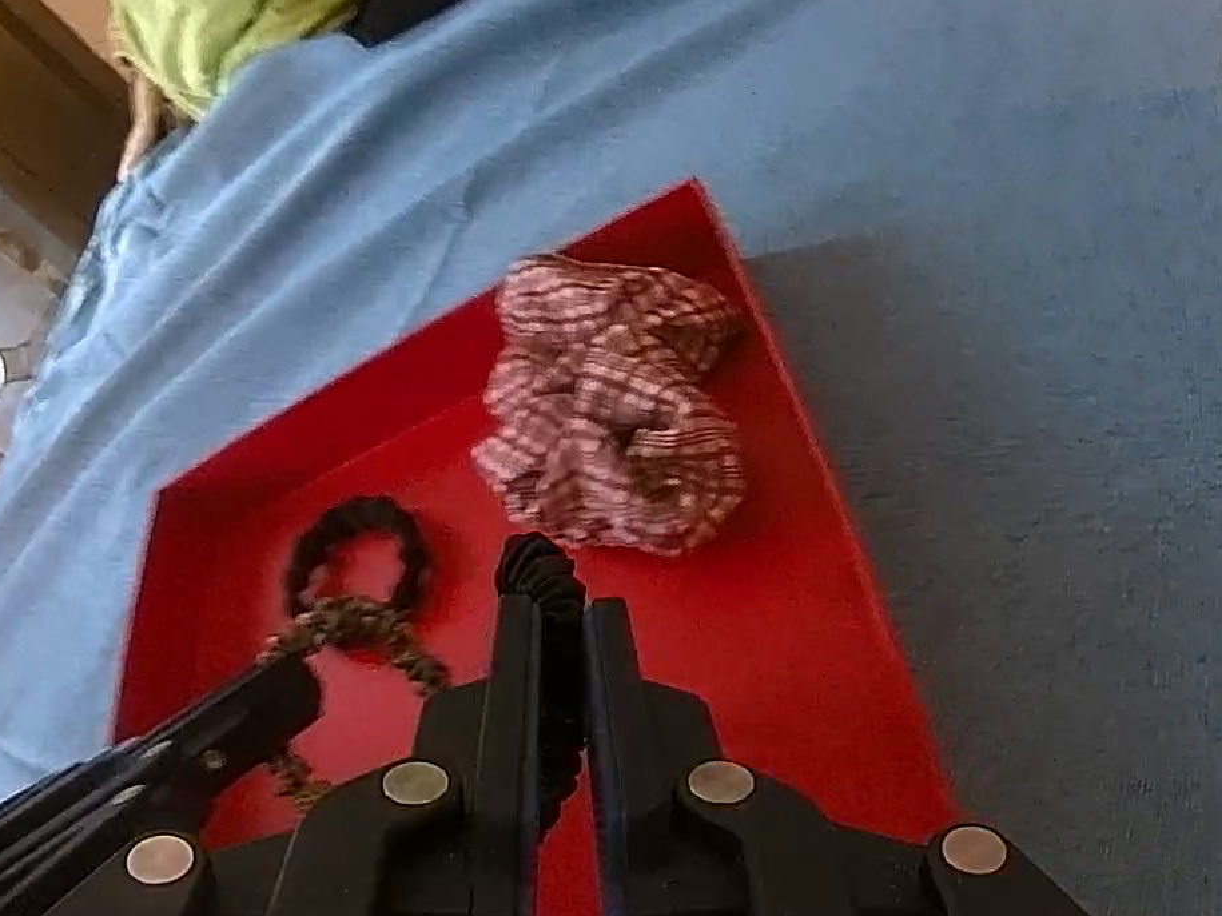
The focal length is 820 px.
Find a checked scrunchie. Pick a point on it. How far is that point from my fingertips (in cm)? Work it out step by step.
Where the fingertips would meet: pixel (554, 632), depth ≈ 12.9 cm
Checked scrunchie: pixel (616, 406), depth ≈ 19.4 cm
Ahead = object depth - fingertip depth = 19.4 - 12.9 = 6.5 cm
Right of the fingertips ≈ 1.5 cm
Down from the fingertips ≈ -3.7 cm
Straight-line distance = √(ahead² + right² + down²) = √(6.5² + 1.5² + (-3.7)²) = 7.6 cm
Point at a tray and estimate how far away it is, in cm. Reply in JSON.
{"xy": [844, 662], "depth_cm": 16.1}
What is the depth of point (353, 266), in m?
0.372
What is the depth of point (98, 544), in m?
0.369
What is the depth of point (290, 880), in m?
0.061
